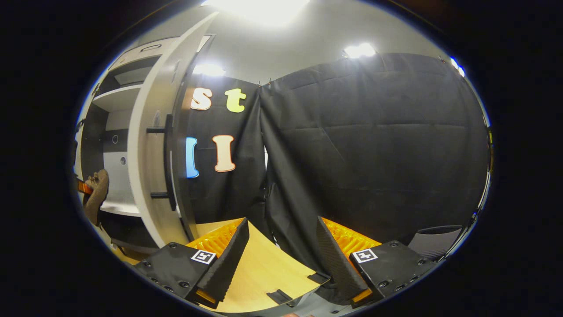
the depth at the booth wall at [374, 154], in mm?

543 mm

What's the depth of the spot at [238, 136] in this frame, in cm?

104.5 cm

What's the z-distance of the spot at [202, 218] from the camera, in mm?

820 mm

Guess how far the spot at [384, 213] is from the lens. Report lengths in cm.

49.8 cm

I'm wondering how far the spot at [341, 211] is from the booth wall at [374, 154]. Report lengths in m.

0.375 m

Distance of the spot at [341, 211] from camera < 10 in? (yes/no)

no

